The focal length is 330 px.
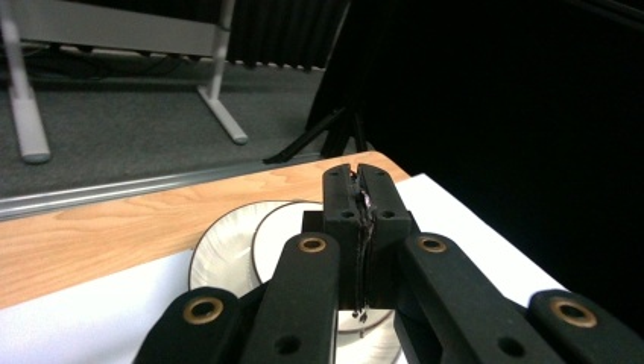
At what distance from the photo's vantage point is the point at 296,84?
239.6 centimetres

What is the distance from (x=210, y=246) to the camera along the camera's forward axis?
10.60 inches

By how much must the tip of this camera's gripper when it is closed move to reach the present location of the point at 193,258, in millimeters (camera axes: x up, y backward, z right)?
(-50, -132, -105)

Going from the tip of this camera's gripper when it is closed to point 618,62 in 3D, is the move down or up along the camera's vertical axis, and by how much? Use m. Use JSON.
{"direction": "up", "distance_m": 0.302}

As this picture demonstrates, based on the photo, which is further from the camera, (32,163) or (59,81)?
(59,81)

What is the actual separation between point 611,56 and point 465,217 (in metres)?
0.702

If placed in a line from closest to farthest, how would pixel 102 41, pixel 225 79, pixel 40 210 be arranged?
pixel 40 210
pixel 102 41
pixel 225 79

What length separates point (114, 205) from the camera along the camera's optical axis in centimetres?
32.1

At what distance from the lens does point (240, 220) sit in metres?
0.300

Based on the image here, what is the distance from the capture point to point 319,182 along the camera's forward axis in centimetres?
47.1

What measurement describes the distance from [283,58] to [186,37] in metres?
1.020

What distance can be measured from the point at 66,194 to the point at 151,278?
1.003m

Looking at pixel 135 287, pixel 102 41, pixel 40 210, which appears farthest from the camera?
pixel 102 41

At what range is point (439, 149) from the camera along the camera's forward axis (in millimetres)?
1199

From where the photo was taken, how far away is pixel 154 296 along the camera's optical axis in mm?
247

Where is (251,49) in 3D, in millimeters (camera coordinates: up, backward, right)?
(907, -2238, -482)

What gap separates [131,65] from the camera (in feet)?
5.814

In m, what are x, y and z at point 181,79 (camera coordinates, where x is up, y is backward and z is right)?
(0.579, -1.846, -0.791)

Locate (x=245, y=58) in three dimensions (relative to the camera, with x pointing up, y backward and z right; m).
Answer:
(0.854, -2.263, -0.529)

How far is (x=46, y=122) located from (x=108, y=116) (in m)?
0.210

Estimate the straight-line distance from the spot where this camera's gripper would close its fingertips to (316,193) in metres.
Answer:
0.337

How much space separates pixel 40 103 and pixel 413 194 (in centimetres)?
153.4

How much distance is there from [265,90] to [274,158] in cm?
79.2

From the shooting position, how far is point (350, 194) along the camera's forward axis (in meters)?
0.096

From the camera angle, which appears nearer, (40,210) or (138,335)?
(138,335)

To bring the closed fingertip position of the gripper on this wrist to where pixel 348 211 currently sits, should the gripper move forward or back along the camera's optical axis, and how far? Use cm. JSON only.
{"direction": "back", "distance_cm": 2.7}

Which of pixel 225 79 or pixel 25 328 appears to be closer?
pixel 25 328
